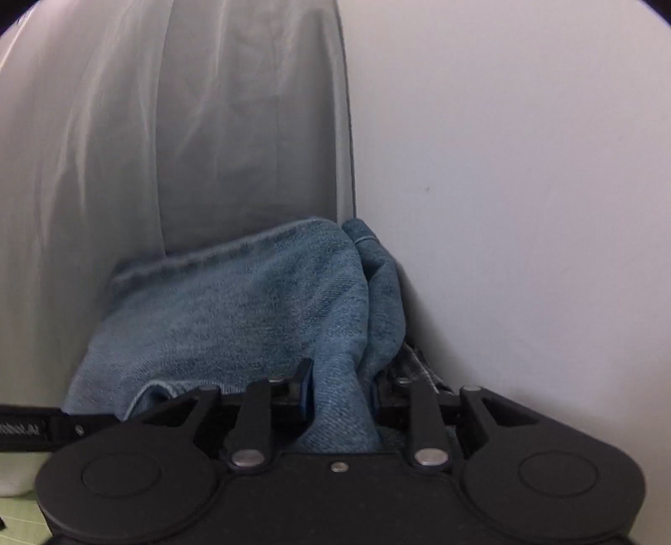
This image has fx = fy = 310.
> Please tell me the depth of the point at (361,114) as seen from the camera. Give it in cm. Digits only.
19.8
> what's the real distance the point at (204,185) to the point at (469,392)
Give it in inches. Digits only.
8.5
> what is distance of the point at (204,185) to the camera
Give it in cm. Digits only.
20.8
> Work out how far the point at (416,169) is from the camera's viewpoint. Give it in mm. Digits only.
155
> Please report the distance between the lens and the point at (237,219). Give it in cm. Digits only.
22.9
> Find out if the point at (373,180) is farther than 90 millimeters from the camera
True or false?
True.
